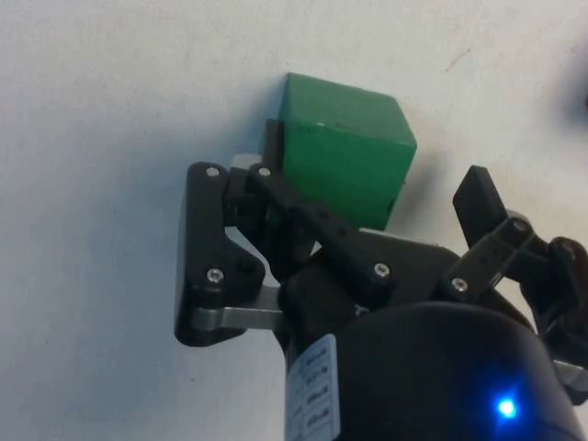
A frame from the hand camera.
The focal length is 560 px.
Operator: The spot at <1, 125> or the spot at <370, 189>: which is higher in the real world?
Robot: The spot at <370, 189>.
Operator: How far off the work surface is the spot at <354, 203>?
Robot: Approximately 2.0 in.
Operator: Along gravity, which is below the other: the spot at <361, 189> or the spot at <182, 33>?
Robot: The spot at <182, 33>.
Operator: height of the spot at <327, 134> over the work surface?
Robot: Approximately 2.1 in.
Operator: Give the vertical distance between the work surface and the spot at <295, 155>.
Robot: Approximately 1.9 in.
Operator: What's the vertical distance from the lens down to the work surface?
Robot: Approximately 9.5 in.
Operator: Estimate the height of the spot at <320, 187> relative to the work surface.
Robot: Approximately 1.9 in.
